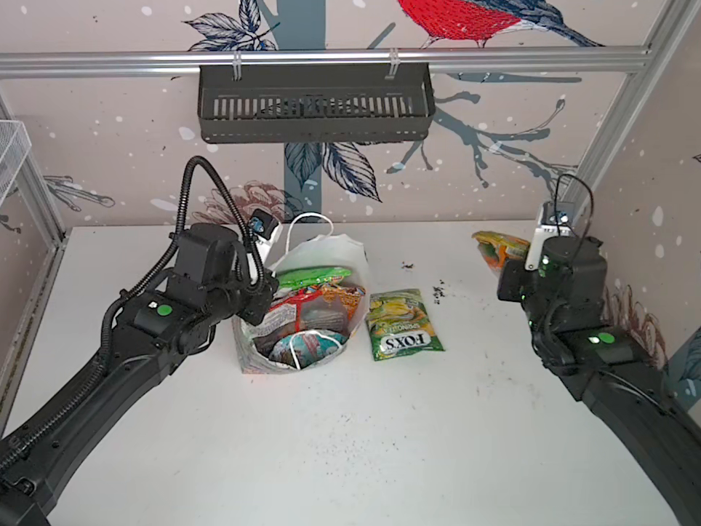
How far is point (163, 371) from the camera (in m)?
0.544
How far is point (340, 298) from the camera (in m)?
0.893
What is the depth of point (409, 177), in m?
1.185
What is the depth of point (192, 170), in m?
0.592
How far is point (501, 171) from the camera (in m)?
1.161
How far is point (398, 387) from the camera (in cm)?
98.0
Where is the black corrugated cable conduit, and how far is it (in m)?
(172, 243), 0.600 m
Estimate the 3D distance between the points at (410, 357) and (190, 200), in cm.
58.4
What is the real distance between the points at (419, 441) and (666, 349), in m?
0.467
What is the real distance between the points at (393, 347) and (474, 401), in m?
0.173
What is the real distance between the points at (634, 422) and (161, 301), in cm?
48.1
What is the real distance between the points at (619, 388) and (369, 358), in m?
0.515
